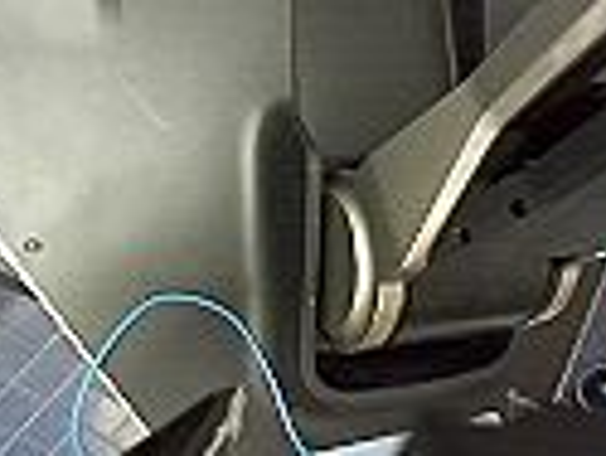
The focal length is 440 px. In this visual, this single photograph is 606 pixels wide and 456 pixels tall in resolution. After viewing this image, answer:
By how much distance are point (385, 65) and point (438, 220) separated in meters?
0.228

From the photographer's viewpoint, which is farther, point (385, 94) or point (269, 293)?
point (385, 94)

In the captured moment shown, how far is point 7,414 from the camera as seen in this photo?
0.541 metres

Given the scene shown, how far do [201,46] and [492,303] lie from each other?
27.3 centimetres

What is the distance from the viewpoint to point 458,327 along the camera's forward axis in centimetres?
30.2

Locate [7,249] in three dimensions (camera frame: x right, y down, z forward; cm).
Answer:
(-17.9, 1.3, 25.7)

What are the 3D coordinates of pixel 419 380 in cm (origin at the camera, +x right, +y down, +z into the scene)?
(9.6, 12.6, 35.7)

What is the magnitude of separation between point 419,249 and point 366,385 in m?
0.146

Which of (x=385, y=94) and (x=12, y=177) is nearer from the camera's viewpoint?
(x=12, y=177)

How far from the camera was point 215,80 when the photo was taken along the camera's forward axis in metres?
0.318

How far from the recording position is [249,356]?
1.084 ft

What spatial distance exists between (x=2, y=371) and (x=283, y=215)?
46.8 cm

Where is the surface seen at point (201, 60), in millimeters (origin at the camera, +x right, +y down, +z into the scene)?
(-73, -120, 313)

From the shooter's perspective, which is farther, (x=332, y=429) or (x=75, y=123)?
(x=332, y=429)

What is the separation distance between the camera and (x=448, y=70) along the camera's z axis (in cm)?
44.0

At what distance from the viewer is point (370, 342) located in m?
0.278

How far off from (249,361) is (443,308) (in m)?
0.149

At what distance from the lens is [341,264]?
0.283 m

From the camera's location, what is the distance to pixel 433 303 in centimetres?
27.9

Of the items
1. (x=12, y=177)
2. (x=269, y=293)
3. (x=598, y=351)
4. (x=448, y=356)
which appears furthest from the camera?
(x=598, y=351)

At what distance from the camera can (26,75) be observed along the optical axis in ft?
0.880

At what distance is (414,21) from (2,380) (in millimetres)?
636

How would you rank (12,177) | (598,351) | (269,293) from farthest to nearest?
(598,351) > (269,293) > (12,177)
